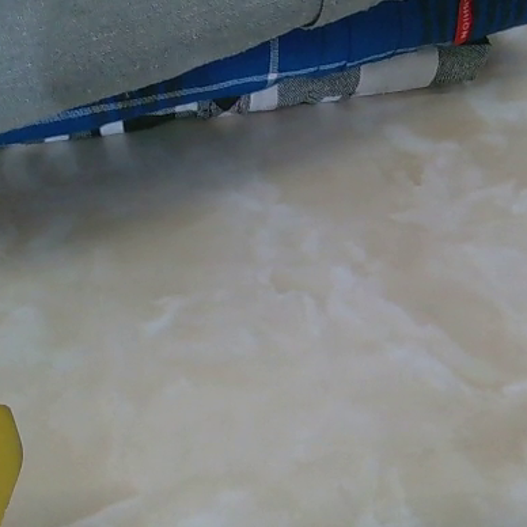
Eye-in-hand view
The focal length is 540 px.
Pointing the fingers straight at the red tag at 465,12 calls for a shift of 77 mm to the right and 60 mm up.
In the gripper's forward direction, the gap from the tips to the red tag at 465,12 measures 179 mm.
